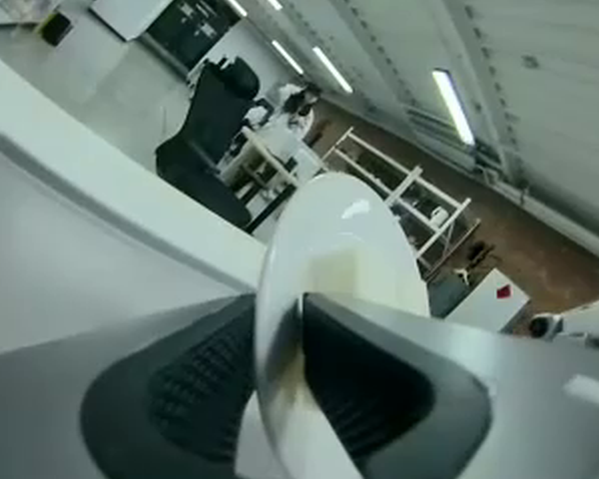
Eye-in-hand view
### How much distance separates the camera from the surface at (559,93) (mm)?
It's about 1795mm away.

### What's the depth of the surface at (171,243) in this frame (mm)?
Approximately 299mm.

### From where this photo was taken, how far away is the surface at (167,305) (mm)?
Roughly 260mm from the viewpoint.

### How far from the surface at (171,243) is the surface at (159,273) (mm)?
It's about 36mm.

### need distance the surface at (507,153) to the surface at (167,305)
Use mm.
Close to 3825mm.

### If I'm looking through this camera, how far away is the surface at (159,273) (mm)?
Around 277mm.

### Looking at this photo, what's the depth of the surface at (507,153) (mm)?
Looks like 2997mm.

